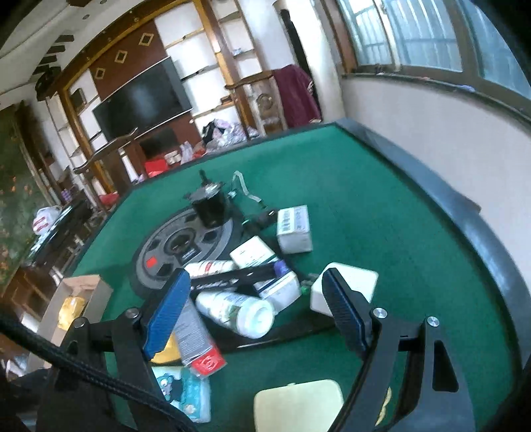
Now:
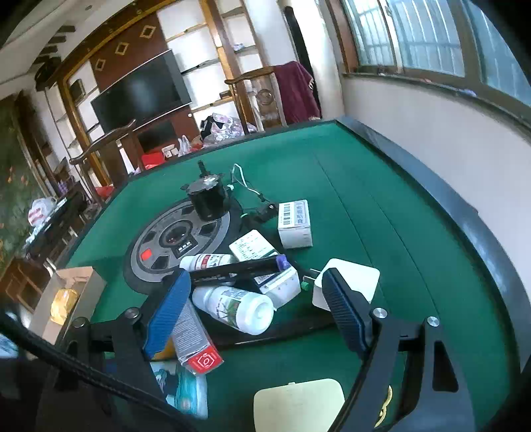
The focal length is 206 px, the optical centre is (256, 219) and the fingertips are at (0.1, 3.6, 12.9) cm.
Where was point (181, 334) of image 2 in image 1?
[185, 338]
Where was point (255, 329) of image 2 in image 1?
[255, 333]
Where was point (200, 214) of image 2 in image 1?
[203, 221]
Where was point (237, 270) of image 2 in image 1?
[238, 276]
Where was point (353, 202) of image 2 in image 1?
[352, 206]
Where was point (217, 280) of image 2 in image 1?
[219, 286]
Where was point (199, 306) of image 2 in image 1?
[203, 312]
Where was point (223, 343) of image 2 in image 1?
[225, 346]
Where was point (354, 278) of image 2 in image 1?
[353, 280]
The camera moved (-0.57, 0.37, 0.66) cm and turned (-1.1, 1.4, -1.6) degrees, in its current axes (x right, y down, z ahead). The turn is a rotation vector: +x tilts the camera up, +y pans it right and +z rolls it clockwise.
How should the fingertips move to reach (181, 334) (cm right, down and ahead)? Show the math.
Match in image 1: (185, 338)
Lens distortion: too large to triangulate
Depth ≈ 13.2 cm
Right of the camera ≈ -5.7 cm
Down from the camera ≈ 8.7 cm
From the fingertips = (right, down, depth) - fingertips = (-5.7, 8.7, 13.2) - (0.1, 3.6, 12.9) = (-5.8, 5.1, 0.3) cm
If I closed now, would that point be between the fingertips? no
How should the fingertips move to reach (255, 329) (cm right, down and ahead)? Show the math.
Match in image 1: (255, 333)
Lens distortion: too large to triangulate
Depth ≈ 14.2 cm
Right of the camera ≈ -0.1 cm
Down from the camera ≈ 8.5 cm
From the fingertips = (right, down, depth) - fingertips = (-0.1, 8.5, 14.2) - (0.1, 3.6, 12.9) = (-0.2, 4.9, 1.3) cm
If I closed now, would that point be between the fingertips? no
